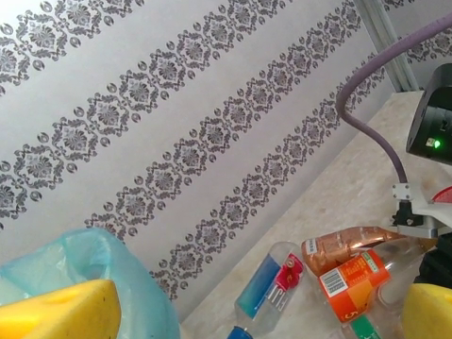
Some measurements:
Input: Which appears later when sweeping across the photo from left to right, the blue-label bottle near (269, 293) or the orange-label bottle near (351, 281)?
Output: the orange-label bottle
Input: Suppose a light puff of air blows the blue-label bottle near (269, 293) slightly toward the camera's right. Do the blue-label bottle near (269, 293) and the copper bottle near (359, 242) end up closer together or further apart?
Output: closer together
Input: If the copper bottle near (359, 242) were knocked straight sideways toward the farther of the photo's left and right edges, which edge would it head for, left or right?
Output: left
